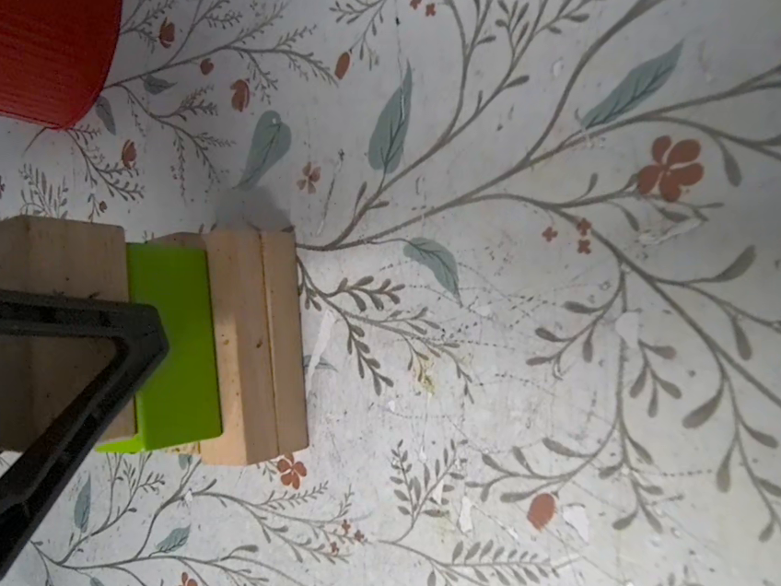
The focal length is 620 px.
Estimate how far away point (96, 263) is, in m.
0.174
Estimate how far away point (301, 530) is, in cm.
23.5
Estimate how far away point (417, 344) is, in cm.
20.2
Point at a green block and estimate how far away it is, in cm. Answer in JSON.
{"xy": [169, 275], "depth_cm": 19.7}
